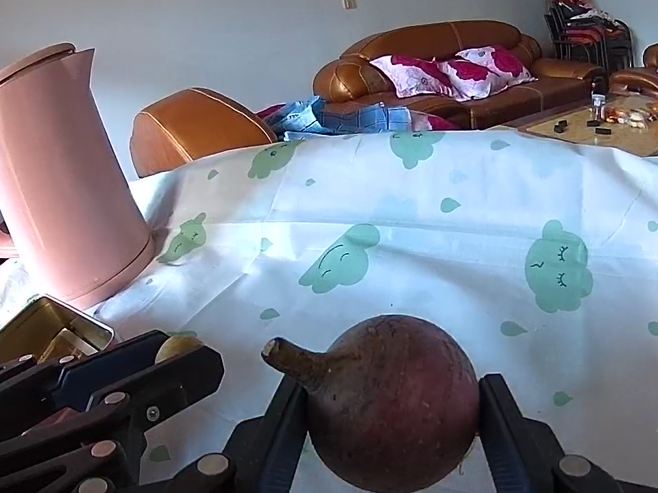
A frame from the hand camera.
Distance to the camera of the yellow fruit @ <177, 346>, compared with the purple fruit @ <393, 407>: farther.
The side of the image the yellow fruit @ <177, 346> must move toward to reach the purple fruit @ <393, 407> is the right.
